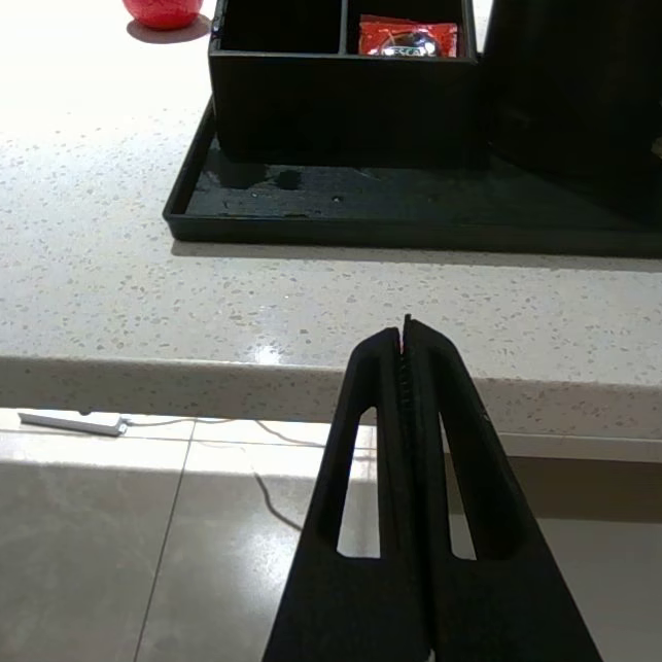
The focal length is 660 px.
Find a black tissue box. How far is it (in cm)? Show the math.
Location: (316, 104)
Edges: (212, 83), (478, 83)
Apparent size = 478 − 212 = 266 px
Actual size ≈ 15.9 cm
Distance = focal length × actual size / apparent size = 660 × 15.9 / 266 = 39.5 cm
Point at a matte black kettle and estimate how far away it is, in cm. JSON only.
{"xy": [590, 60], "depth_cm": 36.9}
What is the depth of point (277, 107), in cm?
40.2
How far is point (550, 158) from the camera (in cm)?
40.4
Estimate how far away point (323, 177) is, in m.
0.398
